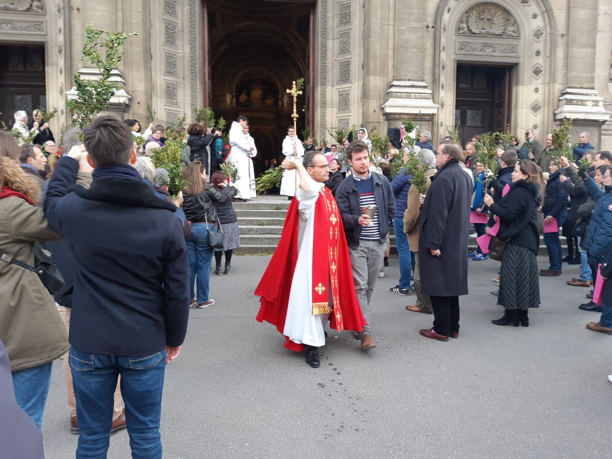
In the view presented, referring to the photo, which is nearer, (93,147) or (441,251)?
(93,147)

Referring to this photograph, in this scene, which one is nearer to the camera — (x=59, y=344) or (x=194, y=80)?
(x=59, y=344)

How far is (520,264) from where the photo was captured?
19.1 ft

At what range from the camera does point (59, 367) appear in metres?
4.68

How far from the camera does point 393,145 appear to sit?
442 inches

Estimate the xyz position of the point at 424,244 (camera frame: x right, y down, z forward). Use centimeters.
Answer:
(127, 16, 532)

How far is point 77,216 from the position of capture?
7.41ft

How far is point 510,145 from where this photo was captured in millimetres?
11336

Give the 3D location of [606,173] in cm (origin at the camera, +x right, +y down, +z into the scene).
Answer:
(344, -65, 569)

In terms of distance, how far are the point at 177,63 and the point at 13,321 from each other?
1288 cm

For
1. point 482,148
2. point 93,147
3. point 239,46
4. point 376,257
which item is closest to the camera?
point 93,147

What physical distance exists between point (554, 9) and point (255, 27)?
12492mm

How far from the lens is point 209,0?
19.2m

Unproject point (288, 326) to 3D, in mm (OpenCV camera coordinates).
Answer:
(-166, 940, 4785)

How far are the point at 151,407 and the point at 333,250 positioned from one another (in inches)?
104

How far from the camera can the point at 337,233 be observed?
4809 millimetres

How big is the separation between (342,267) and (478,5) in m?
13.0

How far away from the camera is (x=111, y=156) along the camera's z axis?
2285mm

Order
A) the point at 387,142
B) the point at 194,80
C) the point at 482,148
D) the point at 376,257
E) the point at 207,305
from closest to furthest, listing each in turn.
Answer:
the point at 376,257
the point at 207,305
the point at 482,148
the point at 387,142
the point at 194,80

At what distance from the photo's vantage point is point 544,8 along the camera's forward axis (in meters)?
14.7

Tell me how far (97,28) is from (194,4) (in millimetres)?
3163

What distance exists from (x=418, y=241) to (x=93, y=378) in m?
4.19
